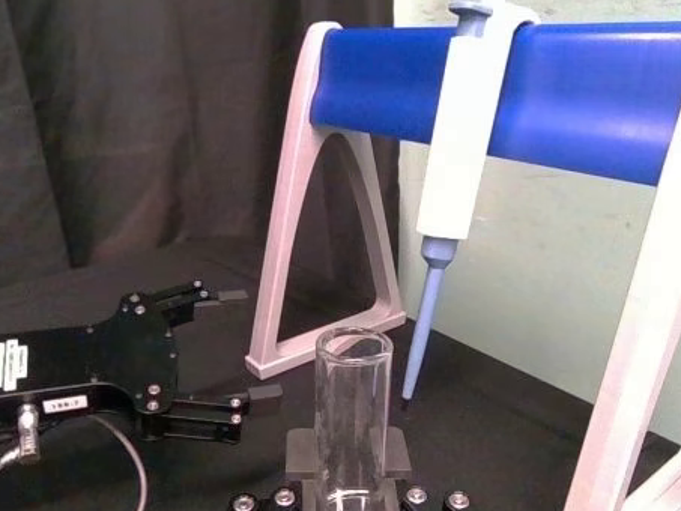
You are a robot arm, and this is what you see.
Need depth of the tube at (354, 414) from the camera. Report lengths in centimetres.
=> Roughly 13.9 cm from the viewpoint.
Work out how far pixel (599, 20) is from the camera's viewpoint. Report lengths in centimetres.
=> Maybe 67.4 cm.
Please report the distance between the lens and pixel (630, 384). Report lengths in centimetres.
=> Approximately 26.5 cm.
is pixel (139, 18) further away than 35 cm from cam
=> Yes.
